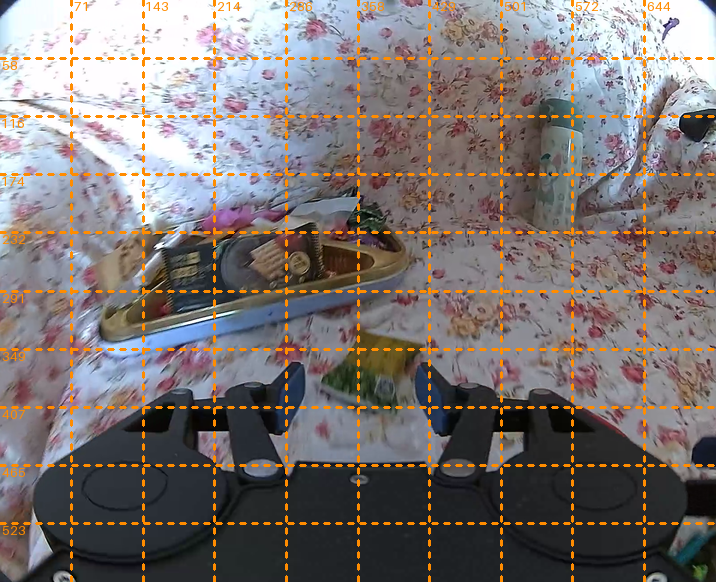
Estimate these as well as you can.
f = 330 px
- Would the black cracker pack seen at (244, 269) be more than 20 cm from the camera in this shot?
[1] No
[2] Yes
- [2]
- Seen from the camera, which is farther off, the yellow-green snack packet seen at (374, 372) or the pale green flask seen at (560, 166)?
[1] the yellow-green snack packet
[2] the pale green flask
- [2]
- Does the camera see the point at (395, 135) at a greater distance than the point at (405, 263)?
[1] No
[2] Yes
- [2]
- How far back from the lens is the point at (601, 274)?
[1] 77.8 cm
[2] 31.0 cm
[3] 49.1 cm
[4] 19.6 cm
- [2]
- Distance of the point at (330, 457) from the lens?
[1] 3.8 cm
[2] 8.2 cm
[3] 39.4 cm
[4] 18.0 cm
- [4]
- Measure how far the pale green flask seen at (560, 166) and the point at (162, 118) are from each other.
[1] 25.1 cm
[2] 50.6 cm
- [2]
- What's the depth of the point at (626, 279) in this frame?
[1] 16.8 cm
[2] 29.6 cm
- [2]
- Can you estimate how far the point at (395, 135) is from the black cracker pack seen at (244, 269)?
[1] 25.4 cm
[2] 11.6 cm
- [1]
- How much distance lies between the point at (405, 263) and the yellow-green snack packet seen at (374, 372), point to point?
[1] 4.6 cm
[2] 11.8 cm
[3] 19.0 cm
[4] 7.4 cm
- [2]
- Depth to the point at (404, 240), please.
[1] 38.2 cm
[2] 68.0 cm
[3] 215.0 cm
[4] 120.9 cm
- [1]
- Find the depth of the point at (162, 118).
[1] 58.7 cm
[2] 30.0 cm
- [2]
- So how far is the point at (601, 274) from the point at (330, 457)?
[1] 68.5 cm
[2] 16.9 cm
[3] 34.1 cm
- [3]
